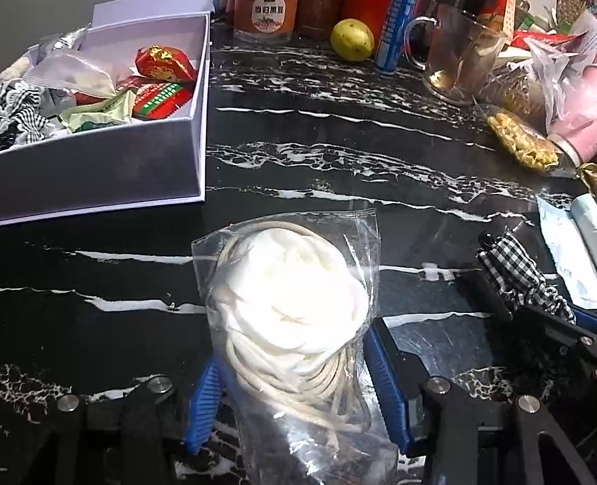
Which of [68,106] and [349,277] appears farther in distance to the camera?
[68,106]

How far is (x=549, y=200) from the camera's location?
25.0cm

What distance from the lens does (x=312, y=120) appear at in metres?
0.255

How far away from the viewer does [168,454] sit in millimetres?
55

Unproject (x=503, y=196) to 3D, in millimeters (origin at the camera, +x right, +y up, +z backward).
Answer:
(180, 40, -238)

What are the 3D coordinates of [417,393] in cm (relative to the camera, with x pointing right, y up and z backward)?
(3.2, -4.0, -7.4)

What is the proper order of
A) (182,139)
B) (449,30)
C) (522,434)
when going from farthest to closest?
1. (449,30)
2. (182,139)
3. (522,434)

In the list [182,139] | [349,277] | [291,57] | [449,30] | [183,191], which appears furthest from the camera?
[291,57]

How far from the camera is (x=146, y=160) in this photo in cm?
15.4

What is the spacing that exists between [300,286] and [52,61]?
28.2 cm

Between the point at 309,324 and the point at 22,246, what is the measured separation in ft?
0.613

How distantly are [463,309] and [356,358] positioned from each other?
99mm

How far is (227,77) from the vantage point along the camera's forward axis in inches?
11.38

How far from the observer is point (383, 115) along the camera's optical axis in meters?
0.279

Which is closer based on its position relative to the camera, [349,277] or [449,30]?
[349,277]

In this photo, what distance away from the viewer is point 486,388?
5.48 inches

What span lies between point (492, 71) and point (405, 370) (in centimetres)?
39.1

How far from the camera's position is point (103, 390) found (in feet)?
0.380

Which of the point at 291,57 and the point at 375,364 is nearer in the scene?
the point at 375,364

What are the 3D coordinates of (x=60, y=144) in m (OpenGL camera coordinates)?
(-0.124, 0.051, -0.128)

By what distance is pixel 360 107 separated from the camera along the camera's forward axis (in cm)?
28.3

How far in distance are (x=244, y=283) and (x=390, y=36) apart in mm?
343

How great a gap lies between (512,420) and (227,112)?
270 mm
